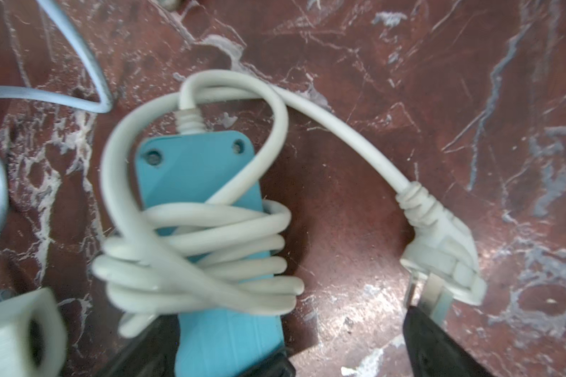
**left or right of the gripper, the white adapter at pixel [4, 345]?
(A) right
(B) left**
B

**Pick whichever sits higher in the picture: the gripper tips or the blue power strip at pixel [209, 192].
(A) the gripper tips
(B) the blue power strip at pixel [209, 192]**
B

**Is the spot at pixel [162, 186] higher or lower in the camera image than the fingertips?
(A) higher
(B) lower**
A

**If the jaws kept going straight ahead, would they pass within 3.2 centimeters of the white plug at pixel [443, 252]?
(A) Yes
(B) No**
B

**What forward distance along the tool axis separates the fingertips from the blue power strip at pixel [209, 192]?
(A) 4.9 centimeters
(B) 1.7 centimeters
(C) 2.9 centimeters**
C

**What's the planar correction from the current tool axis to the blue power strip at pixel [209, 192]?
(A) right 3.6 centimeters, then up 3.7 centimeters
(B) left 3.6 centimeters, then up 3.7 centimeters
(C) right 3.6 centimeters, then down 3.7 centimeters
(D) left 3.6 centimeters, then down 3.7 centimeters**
B

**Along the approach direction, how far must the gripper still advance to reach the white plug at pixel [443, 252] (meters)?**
0.021 meters.

